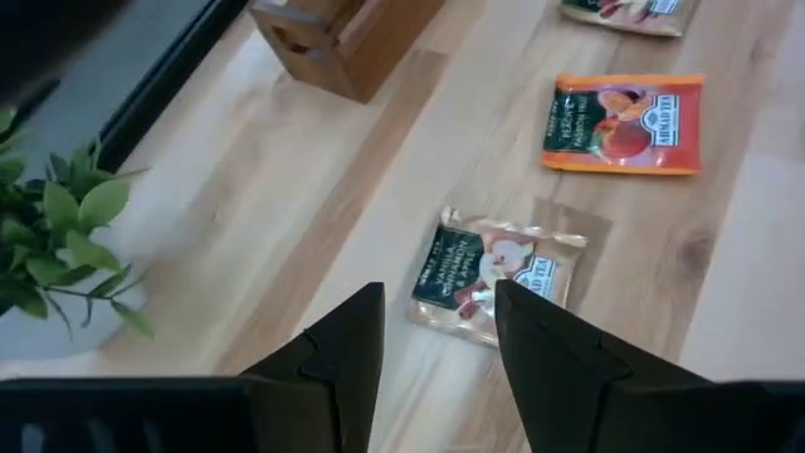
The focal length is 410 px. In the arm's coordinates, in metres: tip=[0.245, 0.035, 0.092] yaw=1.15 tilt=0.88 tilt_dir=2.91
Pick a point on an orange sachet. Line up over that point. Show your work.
Orange sachet: pixel (624, 117)
Going straight down, the gripper lands at: (474, 370)
Error right in the picture ≈ 0.092 m
Error up in the picture ≈ 0.123 m
Picture right, in the arm's axes = (cos(yaw), sin(yaw)) = (cos(1.15), sin(1.15)) = (0.408, 0.913)
Picture up, in the arm's axes = (-sin(yaw), cos(yaw)) = (-0.913, 0.408)
Move = error right · picture right + error up · picture up = 0.092 · (0.408, 0.913) + 0.123 · (-0.913, 0.408) = (-0.075, 0.134) m
New position = tip + move = (0.245, 0.035) + (-0.075, 0.134) = (0.170, 0.169) m
Length of the move = √((-0.075)² + 0.134²) = 0.154 m
Lined up to begin with (within 0.02 m)? 0.154 ≥ 0.02, so no
